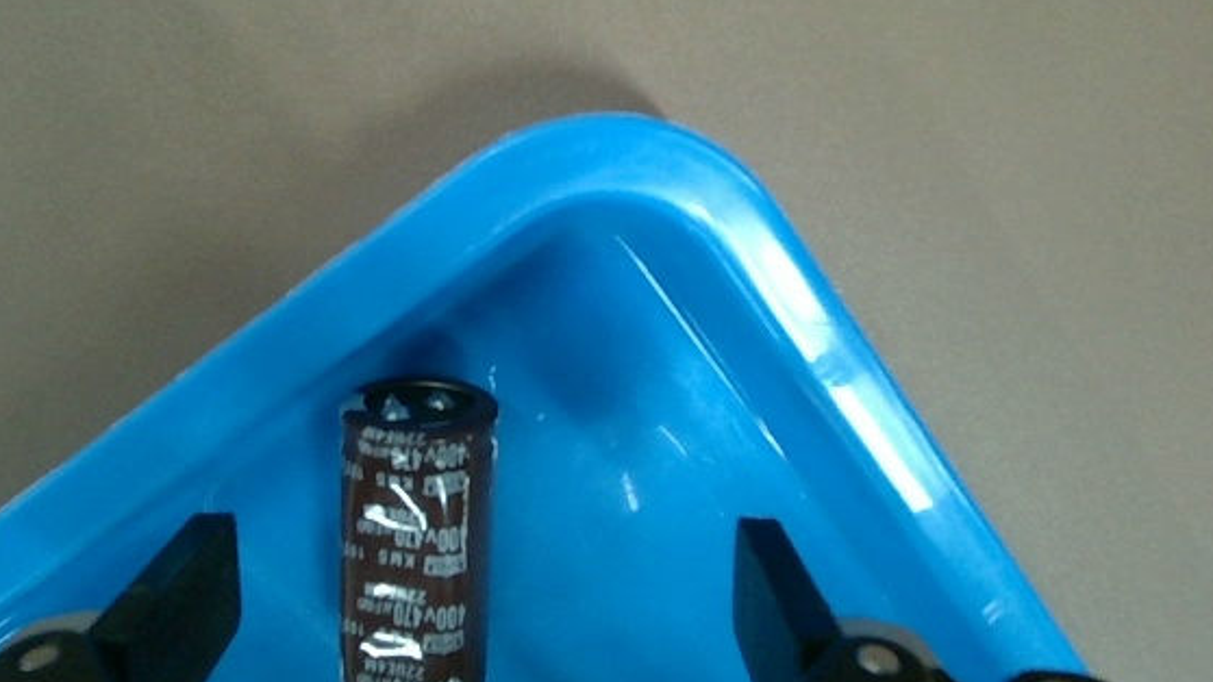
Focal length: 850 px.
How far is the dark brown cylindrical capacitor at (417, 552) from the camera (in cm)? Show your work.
Real size: about 2.6 cm
Edge pixels: (344, 550), (488, 554)
Size in pixels = sqrt((488 - 344)^2 + (554 - 550)^2) = 144 px
Depth = focal length * real size / size in pixels = 850 * 2.6 / 144 = 15.3 cm
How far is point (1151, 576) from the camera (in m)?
0.200
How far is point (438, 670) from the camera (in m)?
0.157
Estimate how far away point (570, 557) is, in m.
0.186
